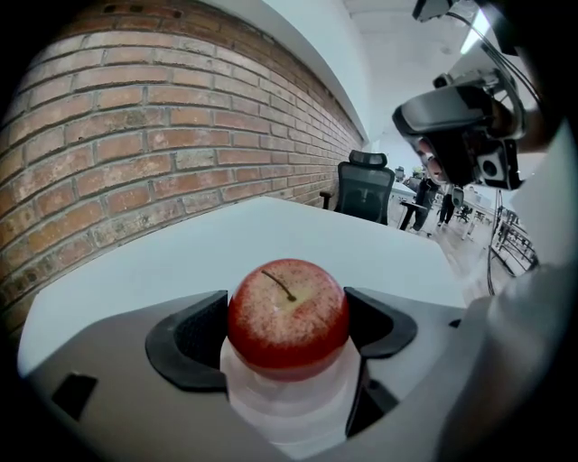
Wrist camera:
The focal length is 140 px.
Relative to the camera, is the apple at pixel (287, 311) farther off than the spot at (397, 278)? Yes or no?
no
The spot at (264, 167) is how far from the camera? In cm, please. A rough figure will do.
The depth is 47 cm.
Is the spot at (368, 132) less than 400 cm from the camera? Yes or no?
yes
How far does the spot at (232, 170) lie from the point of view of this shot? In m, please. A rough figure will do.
It's about 0.37 m away.
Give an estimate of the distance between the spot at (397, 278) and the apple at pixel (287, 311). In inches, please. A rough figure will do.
approx 7 in
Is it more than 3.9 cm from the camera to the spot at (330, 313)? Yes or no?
yes
